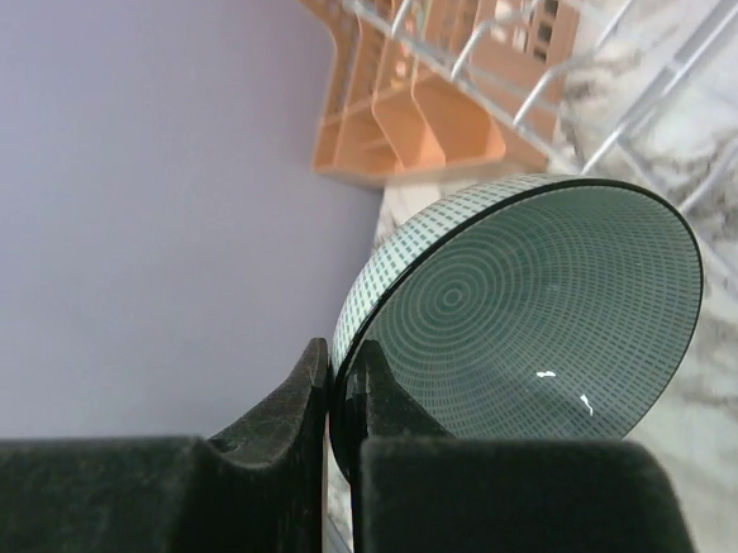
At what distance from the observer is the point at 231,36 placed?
1.936 feet

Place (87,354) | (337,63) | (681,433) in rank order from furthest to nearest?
(337,63) > (87,354) > (681,433)

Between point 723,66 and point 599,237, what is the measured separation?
21.2 centimetres

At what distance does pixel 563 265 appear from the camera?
16.5cm

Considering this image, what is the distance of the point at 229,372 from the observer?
0.63 meters

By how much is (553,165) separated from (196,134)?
0.41 metres

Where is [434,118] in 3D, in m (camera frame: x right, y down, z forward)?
(0.058, -0.139, 0.440)

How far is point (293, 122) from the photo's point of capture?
632 mm

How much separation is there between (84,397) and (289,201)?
33.7cm

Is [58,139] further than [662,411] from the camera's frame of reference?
Yes

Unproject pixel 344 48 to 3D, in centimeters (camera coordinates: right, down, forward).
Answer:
(-3.1, -29.4, 64.6)

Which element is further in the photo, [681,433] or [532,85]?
[532,85]

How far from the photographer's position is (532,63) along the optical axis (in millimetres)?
378

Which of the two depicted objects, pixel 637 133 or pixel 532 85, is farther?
pixel 532 85

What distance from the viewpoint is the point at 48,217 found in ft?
1.75

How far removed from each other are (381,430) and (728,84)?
0.31 metres

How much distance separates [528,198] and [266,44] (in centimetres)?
58.4

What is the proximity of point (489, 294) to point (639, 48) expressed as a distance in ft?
0.88

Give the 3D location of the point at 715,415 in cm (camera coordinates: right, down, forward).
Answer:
(17.6, 7.1, 25.0)

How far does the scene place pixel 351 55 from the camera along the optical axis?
0.65m

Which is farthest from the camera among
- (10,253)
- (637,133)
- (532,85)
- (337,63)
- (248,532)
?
(337,63)

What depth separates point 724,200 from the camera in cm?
26.7

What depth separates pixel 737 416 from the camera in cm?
24.1
